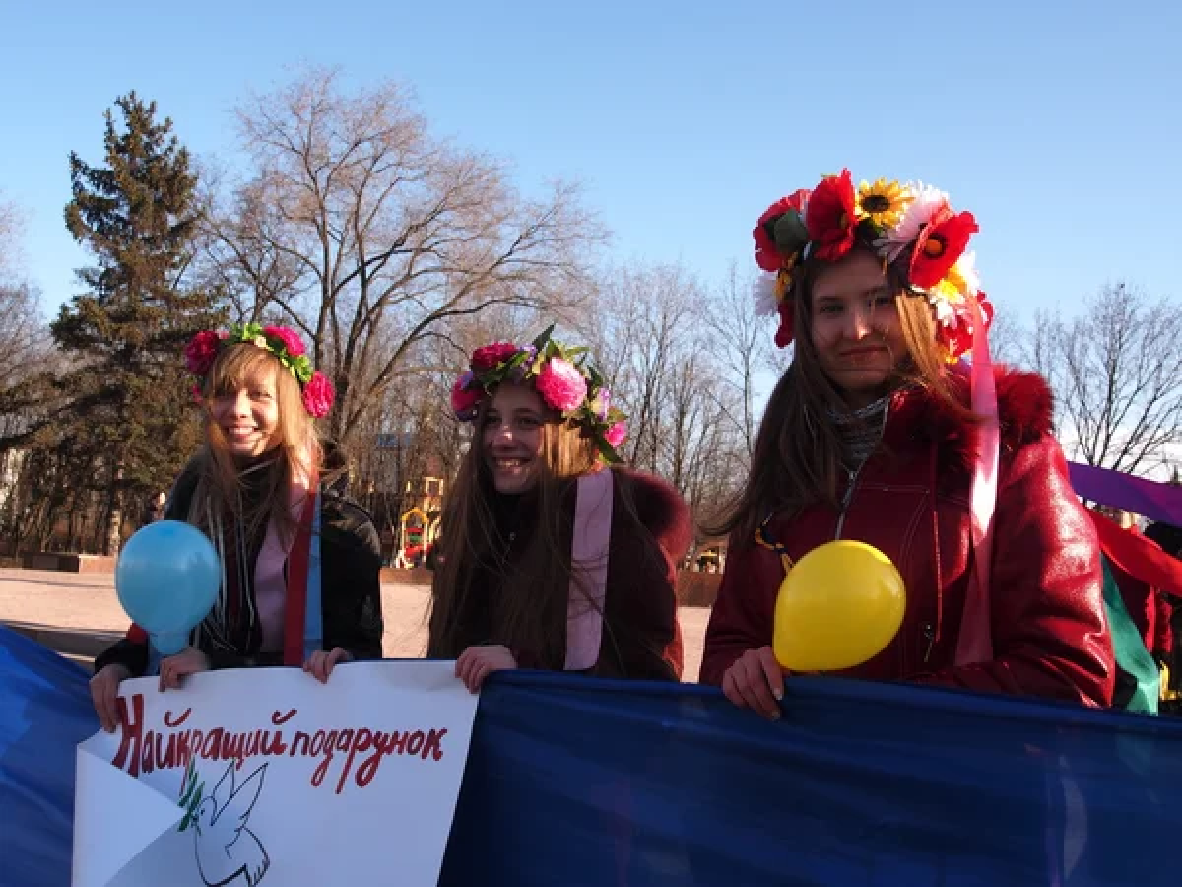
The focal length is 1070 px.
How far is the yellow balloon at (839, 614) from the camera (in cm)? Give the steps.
Edges: (774, 606), (906, 606)
True size: about 21.0 cm
Size in pixels = 906 - 774 = 132 px
Distance from the camera = focal length * true size / size in pixels = 1070 * 21.0 / 132 = 170.2 cm
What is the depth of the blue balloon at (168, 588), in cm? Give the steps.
Edges: (166, 520), (166, 656)
True size: about 33.8 cm
Size in pixels = 656 - 520 = 136 px
Distance from the camera = focal length * true size / size in pixels = 1070 * 33.8 / 136 = 265.9 cm
